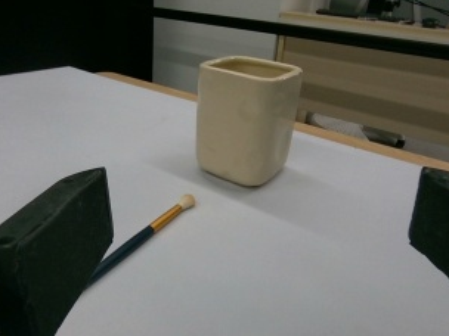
The cup appears at a camera distance of 26.2 centimeters.
The estimated width of the cup is 9.5 centimeters.
